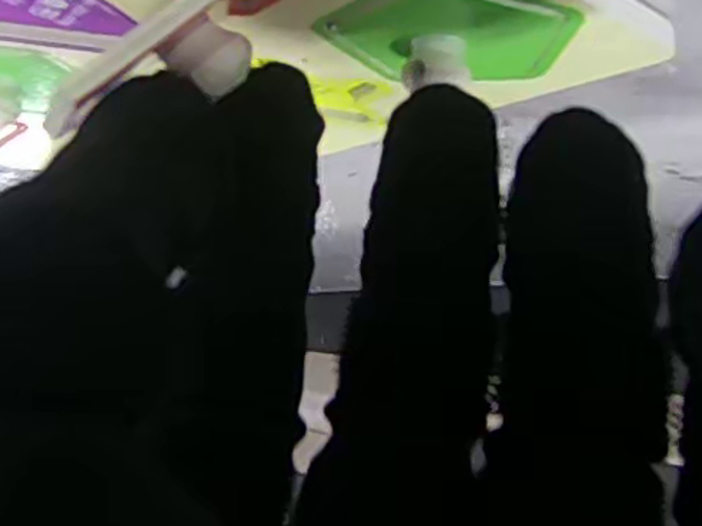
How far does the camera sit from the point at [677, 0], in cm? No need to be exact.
roughly 14 cm

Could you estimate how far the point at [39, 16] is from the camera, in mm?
roughly 149 mm

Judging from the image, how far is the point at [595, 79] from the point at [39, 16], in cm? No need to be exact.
roughly 12 cm

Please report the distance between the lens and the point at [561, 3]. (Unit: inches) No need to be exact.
roughly 5 in

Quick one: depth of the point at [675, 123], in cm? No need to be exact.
roughly 21 cm

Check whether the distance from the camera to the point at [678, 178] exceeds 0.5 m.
no

